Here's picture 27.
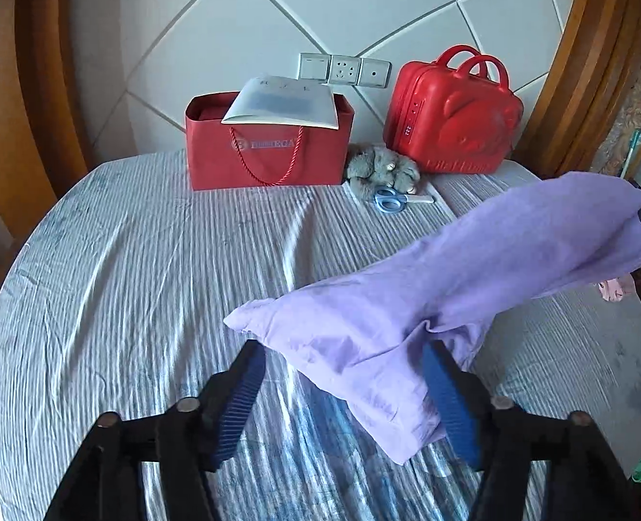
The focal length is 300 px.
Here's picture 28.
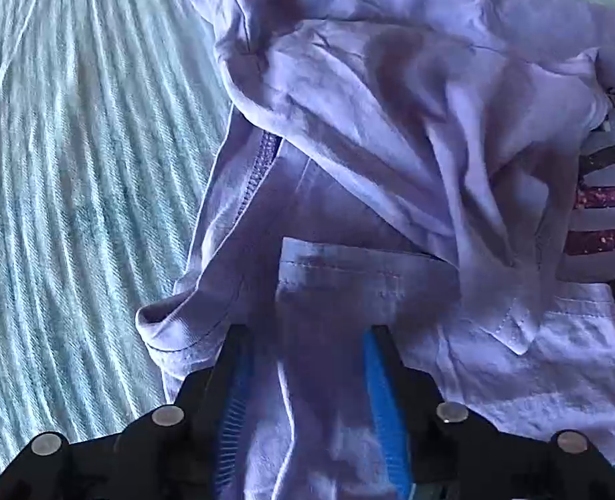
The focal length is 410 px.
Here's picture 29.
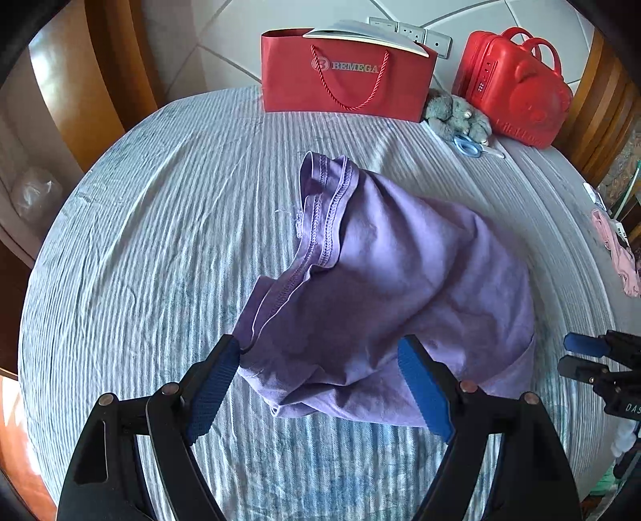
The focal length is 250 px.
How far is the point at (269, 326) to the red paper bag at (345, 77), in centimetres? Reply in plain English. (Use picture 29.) I get 36.8 cm.
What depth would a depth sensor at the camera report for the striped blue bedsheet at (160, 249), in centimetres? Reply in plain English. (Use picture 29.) 22.9 cm.
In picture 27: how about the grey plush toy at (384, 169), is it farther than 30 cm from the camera Yes
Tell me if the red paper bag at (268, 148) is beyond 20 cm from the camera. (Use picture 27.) Yes
